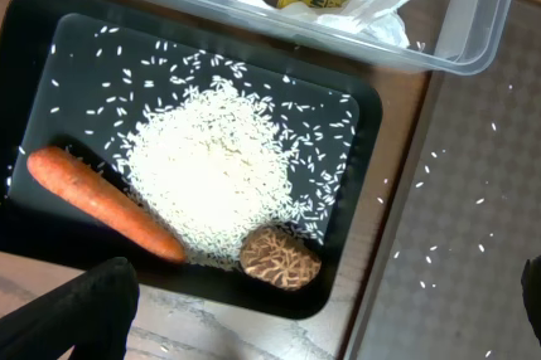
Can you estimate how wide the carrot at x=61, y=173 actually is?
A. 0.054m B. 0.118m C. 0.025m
C
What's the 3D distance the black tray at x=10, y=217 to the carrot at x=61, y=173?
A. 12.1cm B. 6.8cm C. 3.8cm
B
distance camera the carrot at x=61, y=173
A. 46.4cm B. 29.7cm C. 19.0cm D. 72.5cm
B
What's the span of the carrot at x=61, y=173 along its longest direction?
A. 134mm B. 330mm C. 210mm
A
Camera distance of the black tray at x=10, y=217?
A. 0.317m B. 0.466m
A
